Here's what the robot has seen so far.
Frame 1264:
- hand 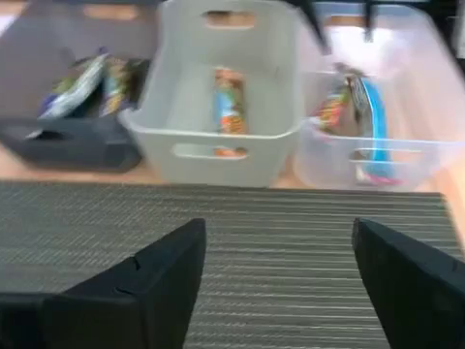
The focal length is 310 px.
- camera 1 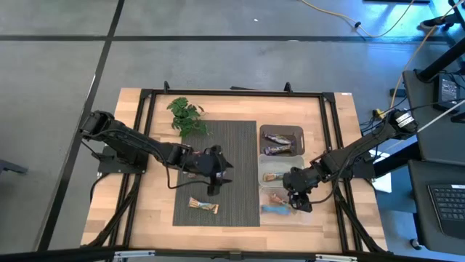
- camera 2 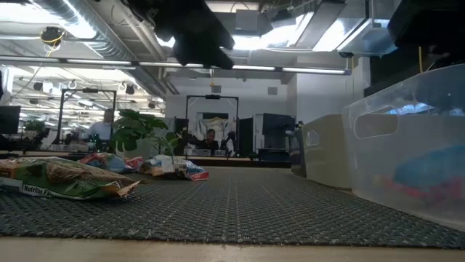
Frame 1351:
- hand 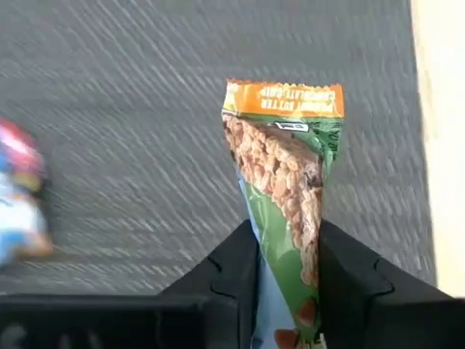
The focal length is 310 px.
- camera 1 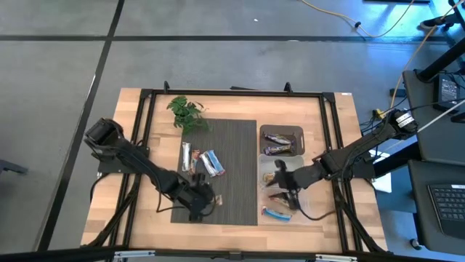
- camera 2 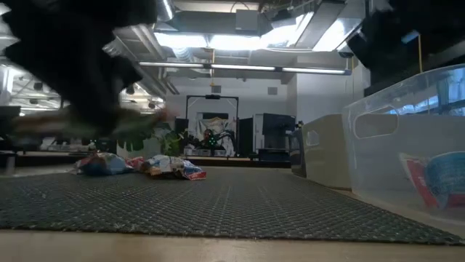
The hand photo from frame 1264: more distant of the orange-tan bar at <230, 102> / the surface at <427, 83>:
the surface at <427, 83>
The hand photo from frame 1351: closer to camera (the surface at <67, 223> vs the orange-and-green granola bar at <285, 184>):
the orange-and-green granola bar at <285, 184>
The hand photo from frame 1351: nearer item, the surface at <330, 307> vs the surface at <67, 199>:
the surface at <330, 307>
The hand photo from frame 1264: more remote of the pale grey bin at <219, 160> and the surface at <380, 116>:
the surface at <380, 116>
